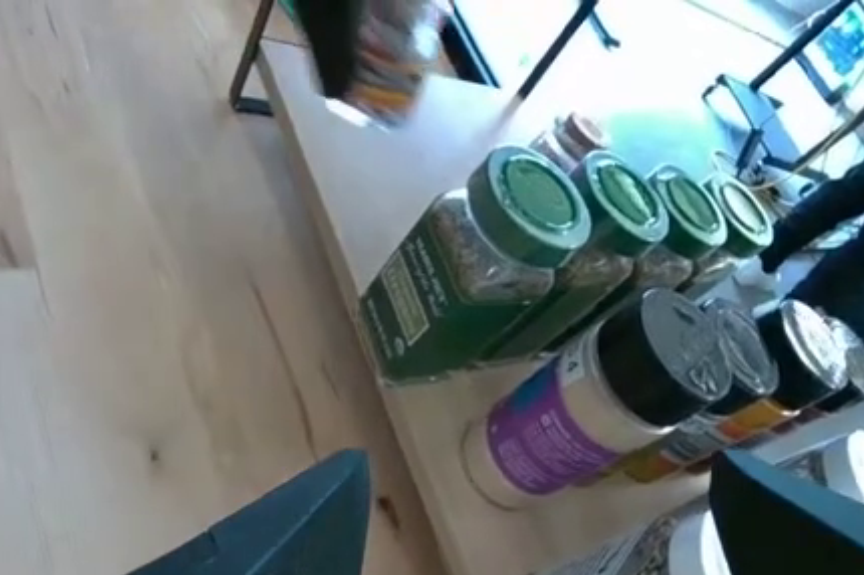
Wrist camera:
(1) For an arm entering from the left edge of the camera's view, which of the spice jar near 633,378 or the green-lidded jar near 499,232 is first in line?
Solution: the green-lidded jar
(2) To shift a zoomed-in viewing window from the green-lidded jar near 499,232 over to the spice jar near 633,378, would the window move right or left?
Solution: right
